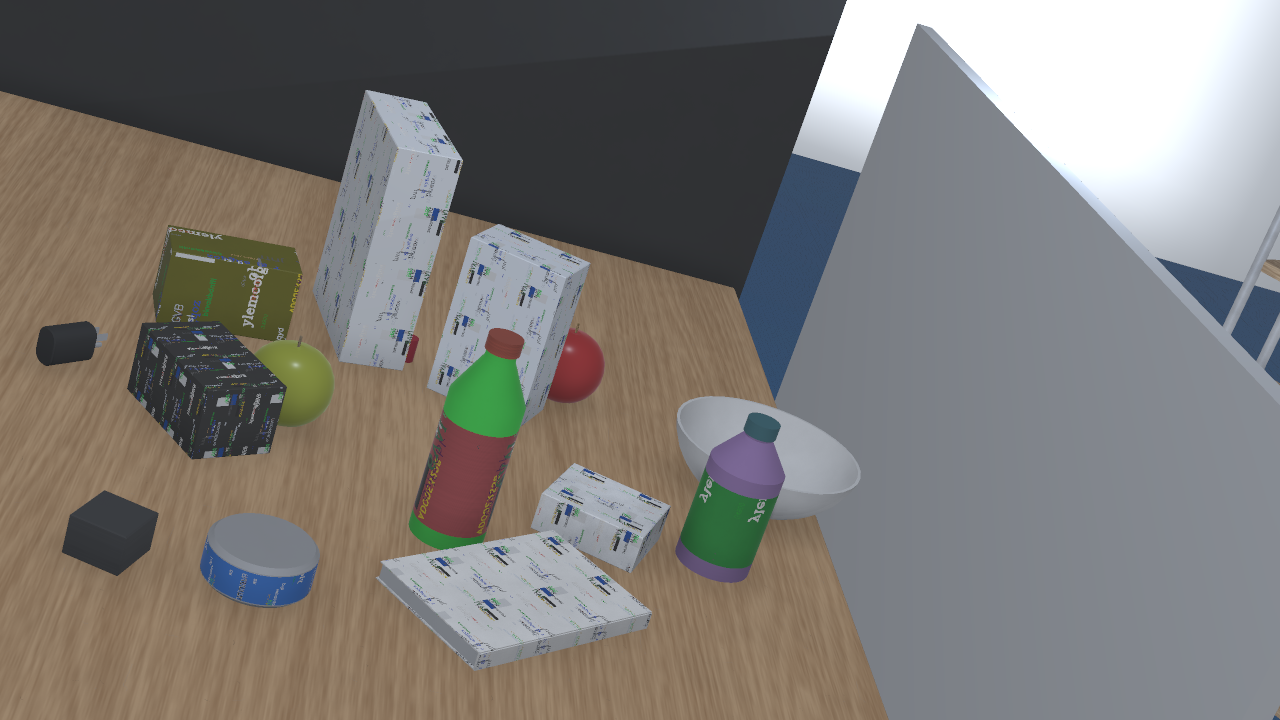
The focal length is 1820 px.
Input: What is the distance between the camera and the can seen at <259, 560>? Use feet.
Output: 4.4 feet
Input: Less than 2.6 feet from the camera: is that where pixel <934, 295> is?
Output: No
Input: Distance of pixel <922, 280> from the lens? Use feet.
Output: 6.6 feet
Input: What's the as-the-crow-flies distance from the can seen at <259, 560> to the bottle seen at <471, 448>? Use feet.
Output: 0.7 feet
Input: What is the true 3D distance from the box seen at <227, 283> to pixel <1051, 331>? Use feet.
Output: 2.5 feet
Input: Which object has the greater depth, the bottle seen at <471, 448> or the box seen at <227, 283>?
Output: The box
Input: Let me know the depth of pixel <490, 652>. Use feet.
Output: 4.5 feet
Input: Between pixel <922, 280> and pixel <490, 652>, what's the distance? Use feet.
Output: 2.7 feet
